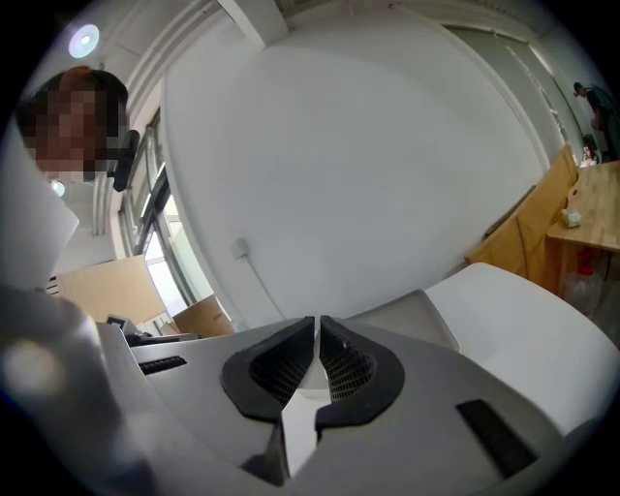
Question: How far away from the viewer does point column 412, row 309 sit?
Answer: ~0.347 m

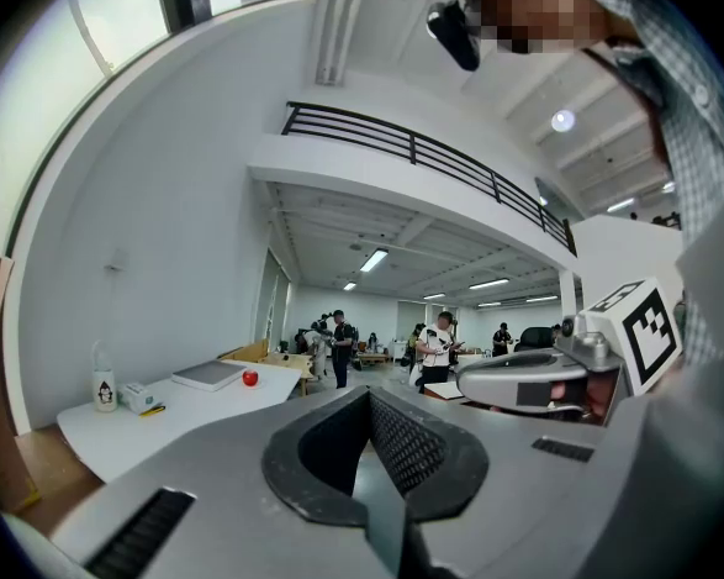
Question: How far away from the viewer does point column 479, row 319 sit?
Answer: ~5.059 m

